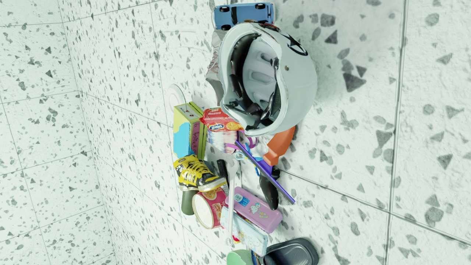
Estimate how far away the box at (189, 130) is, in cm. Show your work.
Opposite edges: (190, 101), (190, 154)
Actual size across the view ≈ 19.8 cm
Apparent size = 154 − 101 = 53 px
Focal length ≈ 340 px
Distance = focal length × actual size / apparent size = 340 × 19.8 / 53 = 127.0 cm
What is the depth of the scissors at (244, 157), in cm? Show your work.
Opposite edges: (235, 153), (260, 173)
Actual size across the view ≈ 9.3 cm
Apparent size = √((260 − 235)² + (173 − 153)²) = 32 px
Distance = focal length × actual size / apparent size = 340 × 9.3 / 32 = 98.8 cm
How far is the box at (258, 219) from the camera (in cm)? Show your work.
Opposite edges: (221, 210), (268, 240)
Actual size across the view ≈ 17.1 cm
Apparent size = √((268 − 221)² + (240 − 210)²) = 56 px
Distance = focal length × actual size / apparent size = 340 × 17.1 / 56 = 103.8 cm
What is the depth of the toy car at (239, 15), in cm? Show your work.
Opposite edges: (212, 19), (274, 13)
Actual size across the view ≈ 15.1 cm
Apparent size = √((274 − 212)² + (19 − 13)²) = 62 px
Distance = focal length × actual size / apparent size = 340 × 15.1 / 62 = 82.8 cm
